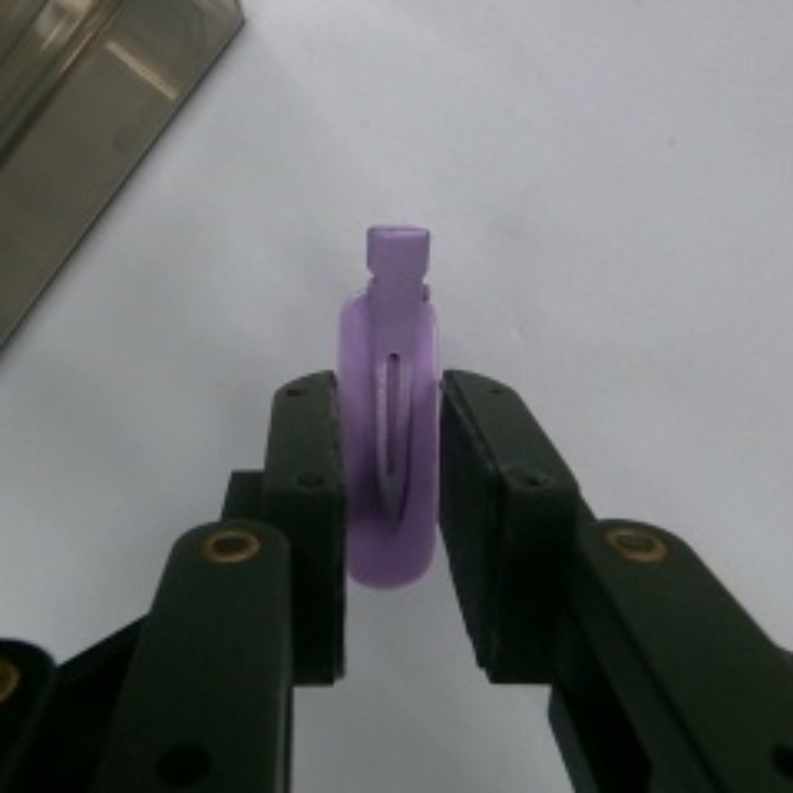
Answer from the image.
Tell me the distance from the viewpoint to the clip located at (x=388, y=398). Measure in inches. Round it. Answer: roughly 4in
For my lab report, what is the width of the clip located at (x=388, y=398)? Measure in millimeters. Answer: roughly 13mm
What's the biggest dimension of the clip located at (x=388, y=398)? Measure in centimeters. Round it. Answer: roughly 5cm
